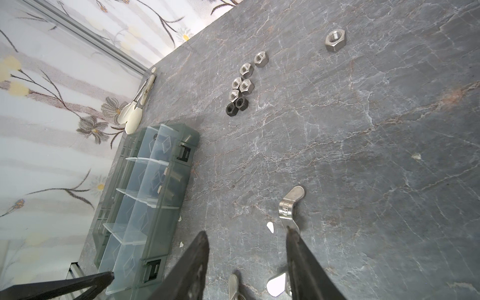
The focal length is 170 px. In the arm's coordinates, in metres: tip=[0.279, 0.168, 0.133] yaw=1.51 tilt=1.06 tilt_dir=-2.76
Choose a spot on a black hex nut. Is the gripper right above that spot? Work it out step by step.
Black hex nut: at (230, 109)
Spot straight below the gripper: (313, 234)
Gap right in the picture ≈ -0.115 m
Gap up in the picture ≈ 0.196 m
Picture right, in the arm's axes = (cos(yaw), sin(yaw)) = (cos(1.51), sin(1.51)) = (0.061, 0.998)
Picture up, in the arm's axes = (-sin(yaw), cos(yaw)) = (-0.998, 0.061)
Move = gap right · picture right + gap up · picture up = -0.115 · (0.061, 0.998) + 0.196 · (-0.998, 0.061) = (-0.203, -0.103) m
Goal = tip + move = (0.279, 0.168) + (-0.203, -0.103) = (0.076, 0.065) m
Length of the move = √((-0.203)² + (-0.103)²) = 0.228 m
Lined up (within 0.02 m)? 0.228 ≥ 0.02, so no
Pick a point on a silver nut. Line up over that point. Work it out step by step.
Silver nut: at (335, 40)
Spot straight below the gripper: (313, 234)
Gap right in the picture ≈ 0.071 m
Gap up in the picture ≈ 0.226 m
Picture right, in the arm's axes = (cos(yaw), sin(yaw)) = (cos(1.51), sin(1.51)) = (0.061, 0.998)
Picture up, in the arm's axes = (-sin(yaw), cos(yaw)) = (-0.998, 0.061)
Move = gap right · picture right + gap up · picture up = 0.071 · (0.061, 0.998) + 0.226 · (-0.998, 0.061) = (-0.221, 0.085) m
Goal = tip + move = (0.279, 0.168) + (-0.221, 0.085) = (0.058, 0.253) m
Length of the move = √((-0.221)² + 0.085²) = 0.237 m
Lined up before moving (within 0.02 m)? 0.237 ≥ 0.02, so no
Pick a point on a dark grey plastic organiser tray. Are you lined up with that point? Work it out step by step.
Dark grey plastic organiser tray: at (145, 211)
Spot straight below the gripper: (313, 234)
Gap right in the picture ≈ -0.294 m
Gap up in the picture ≈ 0.034 m
Picture right, in the arm's axes = (cos(yaw), sin(yaw)) = (cos(1.51), sin(1.51)) = (0.061, 0.998)
Picture up, in the arm's axes = (-sin(yaw), cos(yaw)) = (-0.998, 0.061)
Move = gap right · picture right + gap up · picture up = -0.294 · (0.061, 0.998) + 0.034 · (-0.998, 0.061) = (-0.052, -0.291) m
Goal = tip + move = (0.279, 0.168) + (-0.052, -0.291) = (0.227, -0.123) m
Length of the move = √((-0.052)² + (-0.291)²) = 0.296 m
Lined up (within 0.02 m)? 0.296 ≥ 0.02, so no
